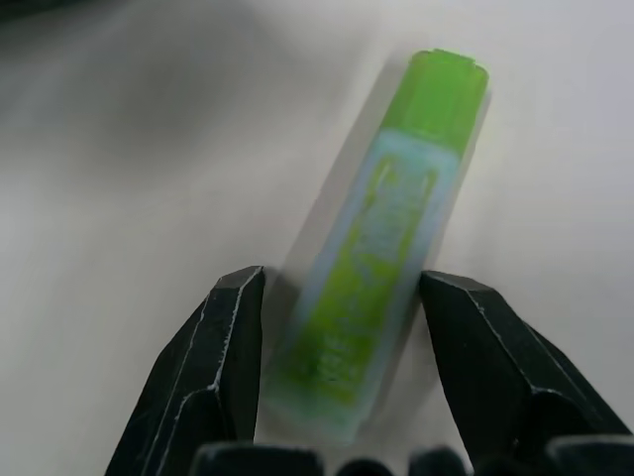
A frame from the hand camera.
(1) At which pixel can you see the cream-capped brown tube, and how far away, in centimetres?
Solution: I can't spot any cream-capped brown tube.
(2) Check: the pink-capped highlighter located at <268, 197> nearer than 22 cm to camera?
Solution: There isn't a pink-capped highlighter in this view.
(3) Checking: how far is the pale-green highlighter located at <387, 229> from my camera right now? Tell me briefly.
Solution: Approximately 10.3 cm.
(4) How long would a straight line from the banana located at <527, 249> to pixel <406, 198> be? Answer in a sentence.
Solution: The camera can't see the banana from here.
